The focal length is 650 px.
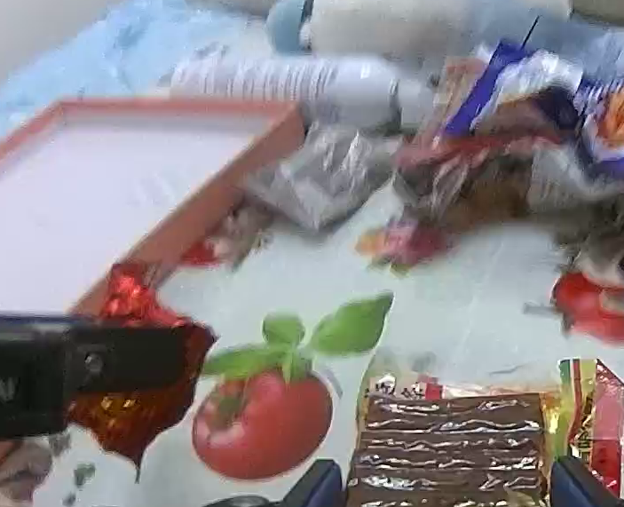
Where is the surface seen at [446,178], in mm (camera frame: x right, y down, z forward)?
(78, -44, 380)

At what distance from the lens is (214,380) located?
1.109 ft

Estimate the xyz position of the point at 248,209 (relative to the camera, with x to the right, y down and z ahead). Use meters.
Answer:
(-0.045, -0.031, 0.468)

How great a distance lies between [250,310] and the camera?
1.242 feet

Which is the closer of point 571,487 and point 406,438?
point 571,487

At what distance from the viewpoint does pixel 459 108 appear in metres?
0.45

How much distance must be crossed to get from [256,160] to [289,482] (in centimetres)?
26.2

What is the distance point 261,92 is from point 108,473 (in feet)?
1.10

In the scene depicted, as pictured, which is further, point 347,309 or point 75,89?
point 75,89

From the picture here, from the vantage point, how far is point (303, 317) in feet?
1.19

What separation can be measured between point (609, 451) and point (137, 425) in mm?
139

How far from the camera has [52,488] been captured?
302mm

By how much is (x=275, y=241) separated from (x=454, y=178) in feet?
0.40

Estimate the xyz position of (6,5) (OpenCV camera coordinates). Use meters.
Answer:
(-0.749, -0.593, 1.381)

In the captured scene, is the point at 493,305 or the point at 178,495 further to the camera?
the point at 493,305

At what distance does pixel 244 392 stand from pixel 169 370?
14.6cm

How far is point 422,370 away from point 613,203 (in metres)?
0.18

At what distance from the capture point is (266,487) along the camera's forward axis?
0.915 ft

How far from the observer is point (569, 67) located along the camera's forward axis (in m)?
0.44

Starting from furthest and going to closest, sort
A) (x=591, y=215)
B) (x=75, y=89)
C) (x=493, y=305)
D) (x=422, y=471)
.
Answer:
(x=75, y=89) > (x=591, y=215) > (x=493, y=305) > (x=422, y=471)

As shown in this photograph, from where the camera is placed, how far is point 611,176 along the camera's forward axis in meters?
0.34

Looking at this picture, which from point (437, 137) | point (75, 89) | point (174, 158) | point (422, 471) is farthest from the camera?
point (75, 89)

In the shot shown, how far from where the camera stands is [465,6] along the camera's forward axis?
0.50m
